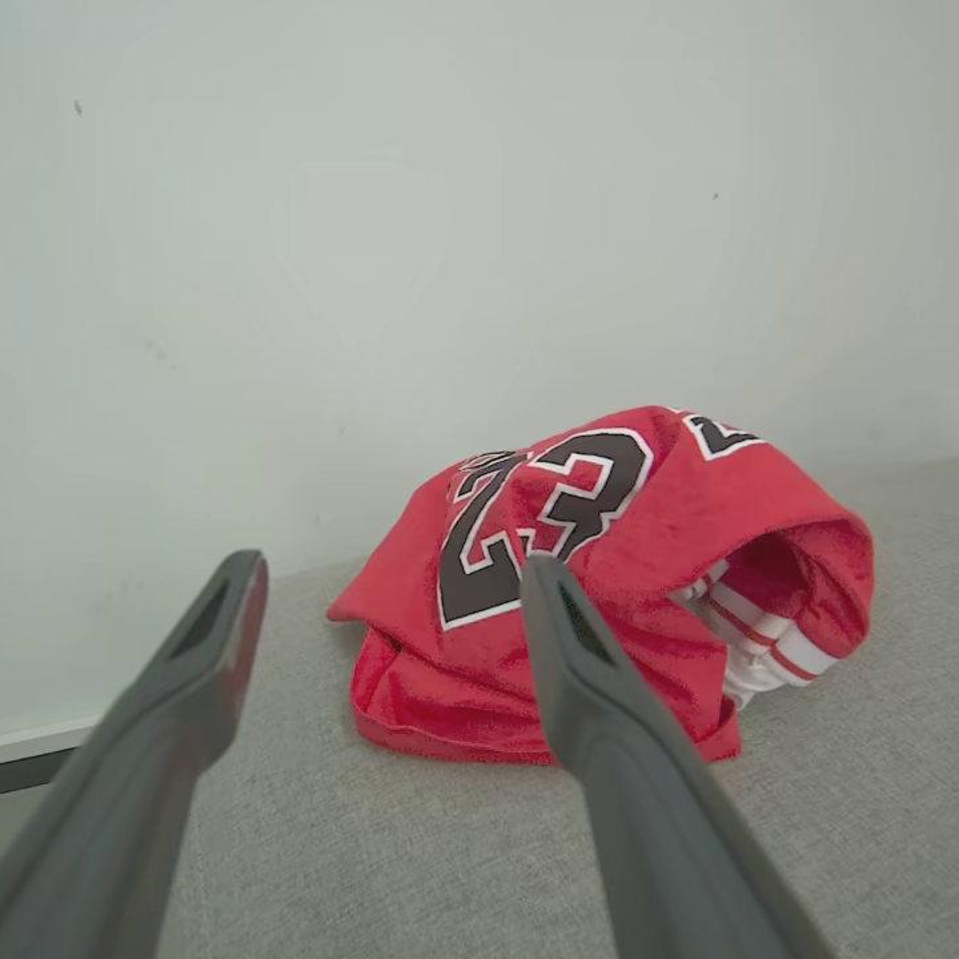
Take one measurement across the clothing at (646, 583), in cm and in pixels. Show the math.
Physical size ≈ 20.4 cm
Edges: (345, 591), (873, 578)
Size in pixels = √((873 − 345)² + (591 − 578)²) = 528 px
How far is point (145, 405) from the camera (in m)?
0.54
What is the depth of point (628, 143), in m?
0.57
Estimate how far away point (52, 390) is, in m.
0.51
